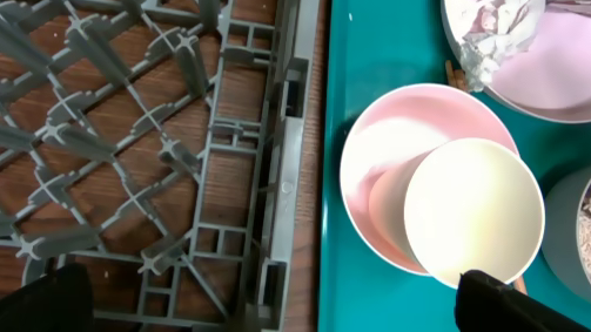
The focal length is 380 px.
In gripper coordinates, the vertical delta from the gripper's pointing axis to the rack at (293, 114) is 0.6 cm up.
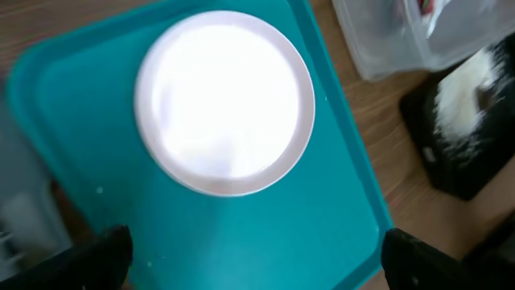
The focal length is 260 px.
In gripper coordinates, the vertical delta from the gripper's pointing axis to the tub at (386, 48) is 4.0 cm up.
